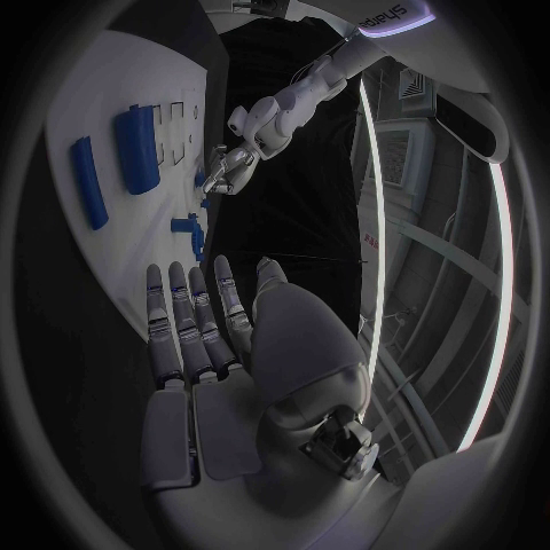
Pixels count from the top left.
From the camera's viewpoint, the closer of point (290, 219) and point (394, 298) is point (290, 219).
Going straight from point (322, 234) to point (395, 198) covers 185 centimeters.
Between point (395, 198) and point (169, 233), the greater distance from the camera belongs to point (395, 198).
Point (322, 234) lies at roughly 107 centimeters from the camera.
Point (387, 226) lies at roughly 195 centimeters from the camera.
